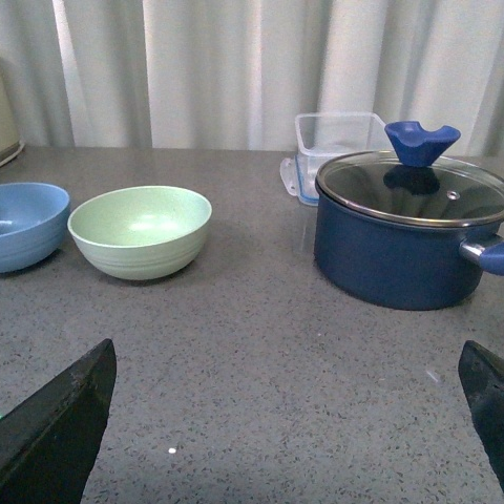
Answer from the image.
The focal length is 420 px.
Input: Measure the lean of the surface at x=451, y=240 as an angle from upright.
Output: about 2°
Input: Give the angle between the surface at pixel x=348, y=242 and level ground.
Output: about 86°
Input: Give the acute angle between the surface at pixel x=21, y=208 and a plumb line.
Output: about 24°
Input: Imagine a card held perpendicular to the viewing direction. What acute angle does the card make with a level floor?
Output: about 60°
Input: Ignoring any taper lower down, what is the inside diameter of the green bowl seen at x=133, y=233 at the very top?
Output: about 12.8 centimeters
